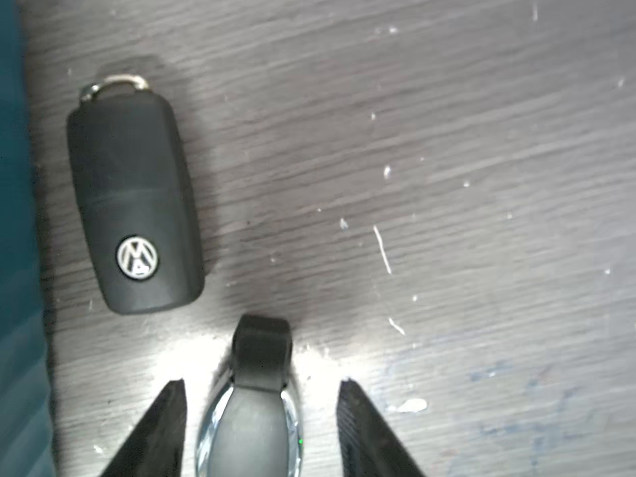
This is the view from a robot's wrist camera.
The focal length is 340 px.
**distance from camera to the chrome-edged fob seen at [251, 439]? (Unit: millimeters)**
107 mm.

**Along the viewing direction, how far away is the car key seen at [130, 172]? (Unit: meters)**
0.101 m.

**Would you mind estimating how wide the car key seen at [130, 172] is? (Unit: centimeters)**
3.4 cm.

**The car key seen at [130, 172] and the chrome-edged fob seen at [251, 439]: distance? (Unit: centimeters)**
8.6 cm.

